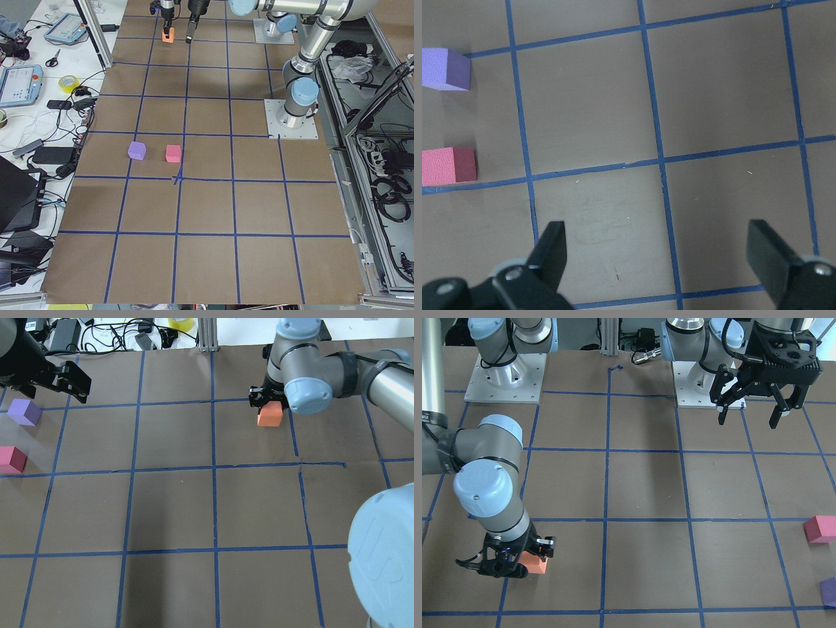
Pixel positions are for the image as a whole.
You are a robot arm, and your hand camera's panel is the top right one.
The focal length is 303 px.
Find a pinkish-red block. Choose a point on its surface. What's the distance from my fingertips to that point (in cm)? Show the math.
Where the fingertips would meet: at (656, 227), depth ≈ 15.9 cm
Pinkish-red block: at (448, 166), depth ≈ 49.6 cm
Ahead = object depth − fingertip depth = 49.6 − 15.9 = 33.7 cm
Right of the fingertips ≈ -31.8 cm
Down from the fingertips ≈ -1.8 cm
Distance = √(ahead² + right² + down²) = √(33.7² + (-31.8)² + (-1.8)²) = 46.4 cm
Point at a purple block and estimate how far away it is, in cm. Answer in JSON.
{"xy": [445, 68], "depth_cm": 49.5}
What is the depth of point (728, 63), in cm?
52.2
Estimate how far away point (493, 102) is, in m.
0.551
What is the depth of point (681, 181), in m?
0.525
